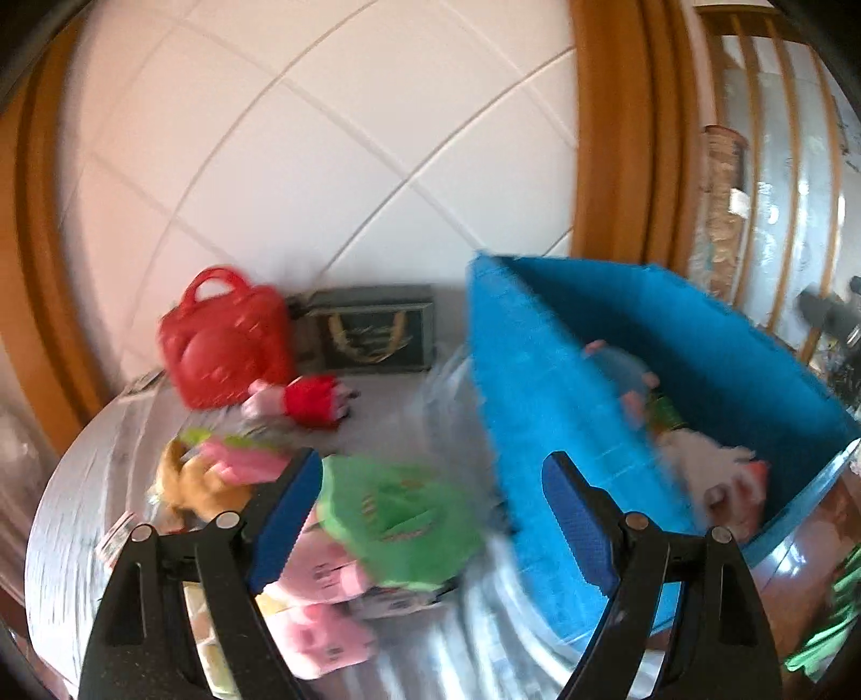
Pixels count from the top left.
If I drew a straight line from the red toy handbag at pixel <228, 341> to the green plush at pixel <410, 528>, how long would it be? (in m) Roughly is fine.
0.47 metres.

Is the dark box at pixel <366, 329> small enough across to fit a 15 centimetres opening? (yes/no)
No.

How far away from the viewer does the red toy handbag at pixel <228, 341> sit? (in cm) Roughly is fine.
55 centimetres.

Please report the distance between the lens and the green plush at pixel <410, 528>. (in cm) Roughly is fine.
35 centimetres.

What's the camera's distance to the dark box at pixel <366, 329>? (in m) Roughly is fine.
0.69 metres.

